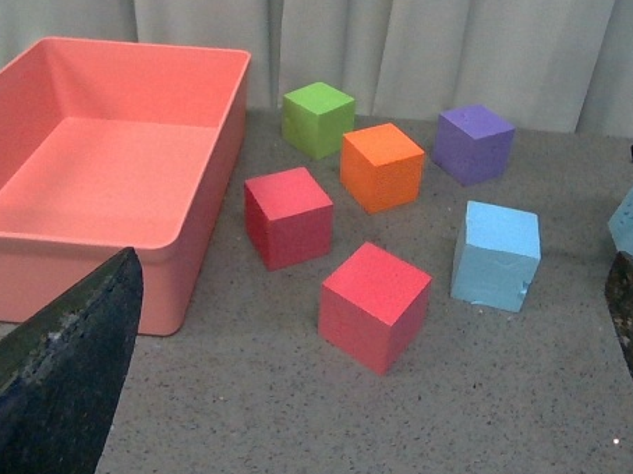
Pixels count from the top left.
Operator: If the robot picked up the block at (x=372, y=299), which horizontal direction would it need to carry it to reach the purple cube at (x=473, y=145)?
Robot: right
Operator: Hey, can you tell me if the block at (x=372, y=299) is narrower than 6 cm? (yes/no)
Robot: no
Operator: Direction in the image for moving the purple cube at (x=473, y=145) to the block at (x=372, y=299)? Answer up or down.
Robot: down
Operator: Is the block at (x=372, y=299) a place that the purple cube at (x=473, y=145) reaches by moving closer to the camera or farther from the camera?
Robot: closer
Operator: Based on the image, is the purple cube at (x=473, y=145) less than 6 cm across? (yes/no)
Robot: no
